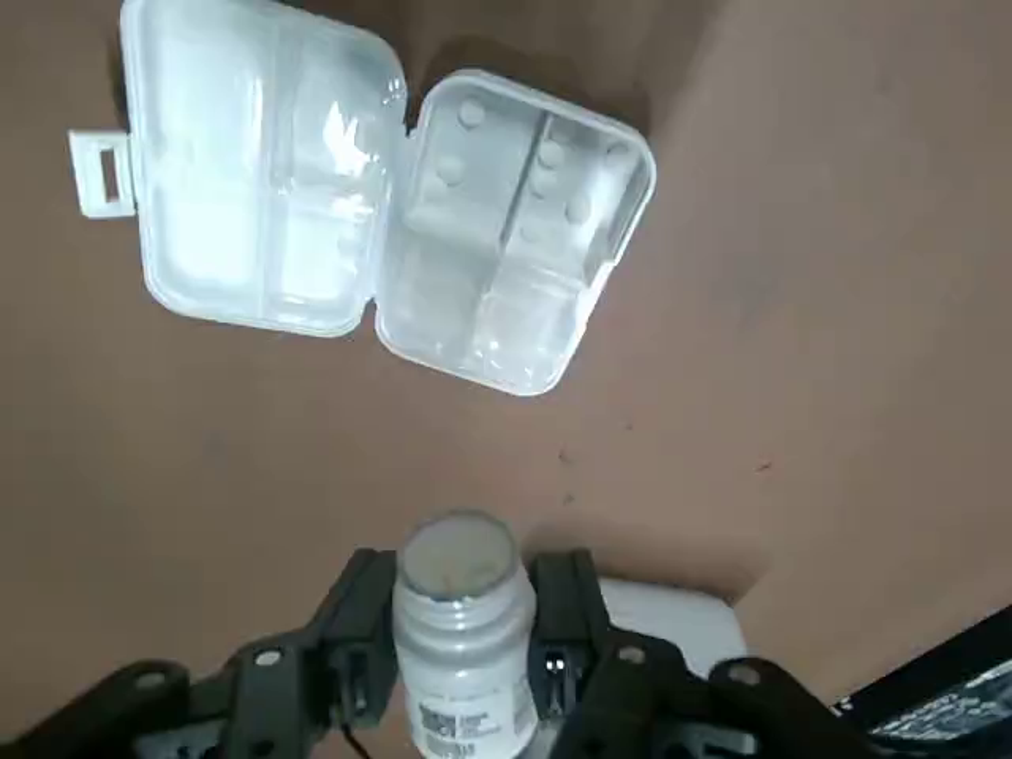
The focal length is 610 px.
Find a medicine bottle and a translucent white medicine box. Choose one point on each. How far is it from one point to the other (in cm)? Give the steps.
Medicine bottle: pixel (460, 672), depth ≈ 11.1 cm
Translucent white medicine box: pixel (380, 220), depth ≈ 20.6 cm
Gap across the image ≈ 11.4 cm
Depth gap = 20.6 − 11.1 = 9.5 cm
Straight-line distance = √(gap across the image² + depth gap²) = √(11.4² + 9.5²) = 14.8 cm
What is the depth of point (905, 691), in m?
0.493
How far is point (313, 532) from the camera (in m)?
0.356
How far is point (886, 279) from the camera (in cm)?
23.5
